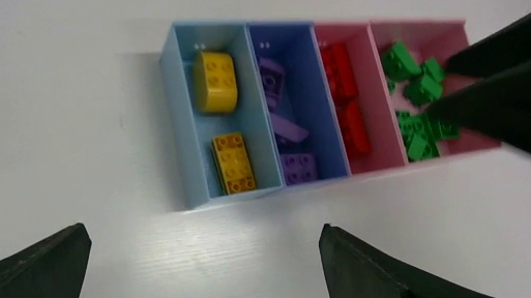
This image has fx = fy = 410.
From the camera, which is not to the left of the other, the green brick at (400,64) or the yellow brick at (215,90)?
the green brick

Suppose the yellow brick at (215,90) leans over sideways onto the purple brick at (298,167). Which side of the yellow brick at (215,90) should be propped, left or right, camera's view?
right

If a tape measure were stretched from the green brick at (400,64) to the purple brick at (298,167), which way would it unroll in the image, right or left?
left

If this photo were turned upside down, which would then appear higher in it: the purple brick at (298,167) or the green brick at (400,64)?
the purple brick

